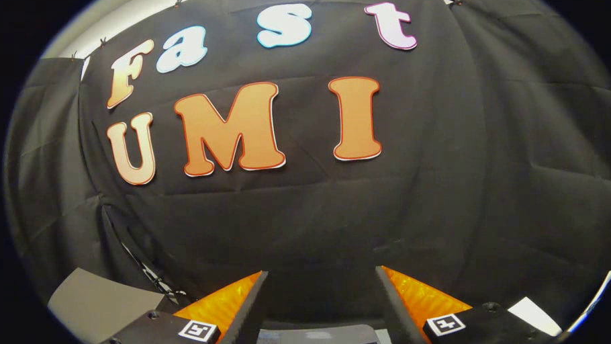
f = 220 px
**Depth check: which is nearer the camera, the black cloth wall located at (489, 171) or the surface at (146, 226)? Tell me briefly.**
Looks like the black cloth wall located at (489, 171).

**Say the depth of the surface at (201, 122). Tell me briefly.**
I'd say 707 mm.

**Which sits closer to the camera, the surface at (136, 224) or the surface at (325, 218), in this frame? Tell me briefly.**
Closer: the surface at (325, 218)

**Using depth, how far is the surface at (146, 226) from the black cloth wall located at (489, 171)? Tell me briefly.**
1648 mm

